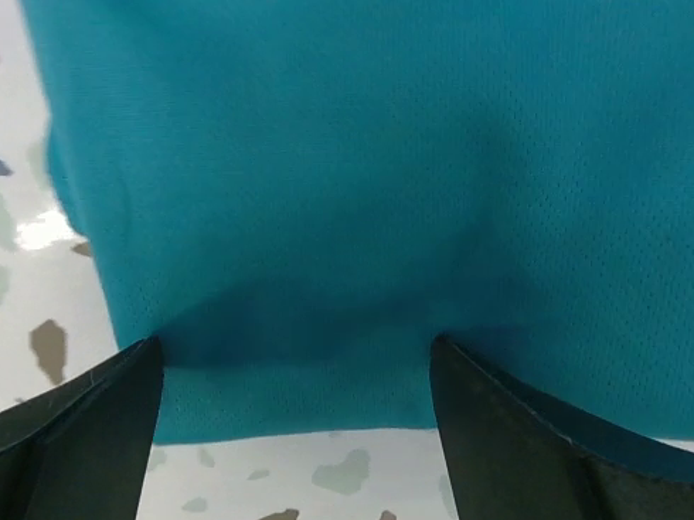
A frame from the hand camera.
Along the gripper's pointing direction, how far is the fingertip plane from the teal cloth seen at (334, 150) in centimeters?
about 2.8 centimeters
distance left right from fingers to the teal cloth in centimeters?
right by 1.0 centimeters
